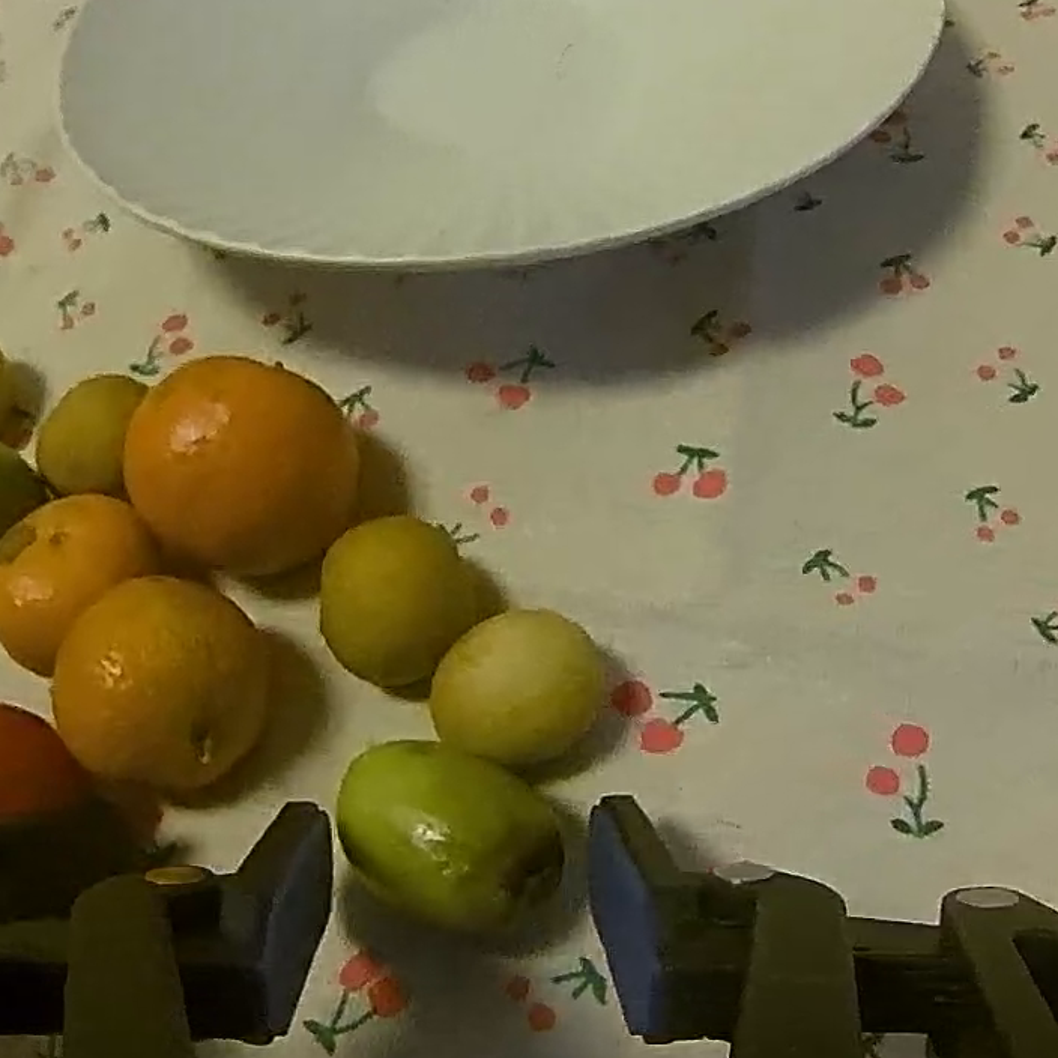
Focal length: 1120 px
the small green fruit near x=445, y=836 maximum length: 1.4 in
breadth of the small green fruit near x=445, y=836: 1.0 in
